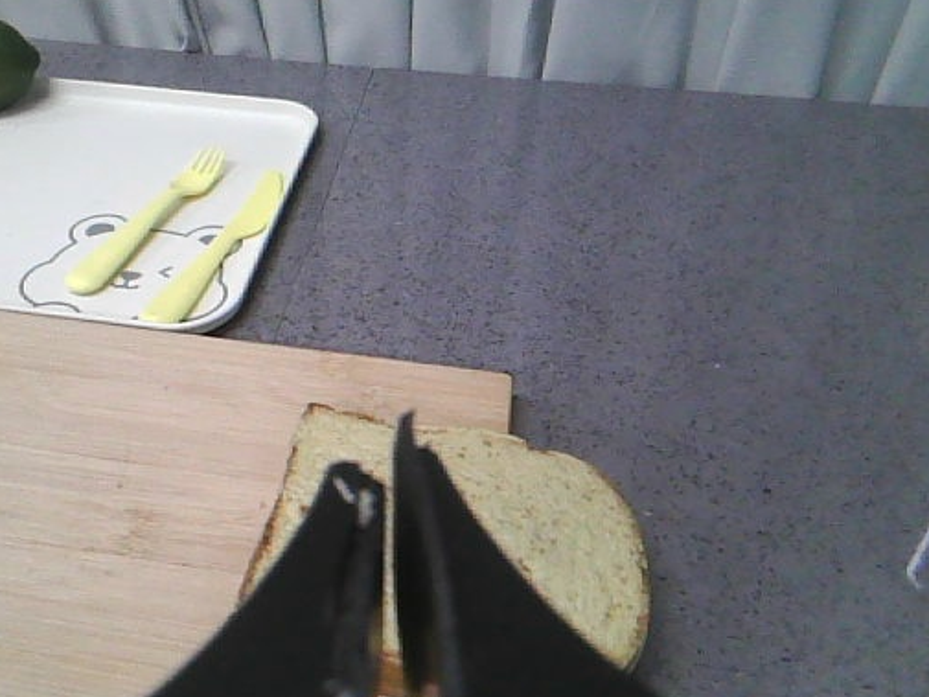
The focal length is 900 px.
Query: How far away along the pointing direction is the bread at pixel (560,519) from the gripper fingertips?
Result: 19.6 centimeters
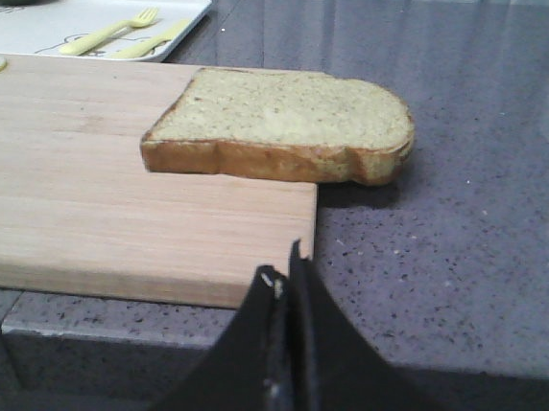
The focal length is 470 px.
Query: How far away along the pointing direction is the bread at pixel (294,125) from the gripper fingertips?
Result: 15.8 centimeters
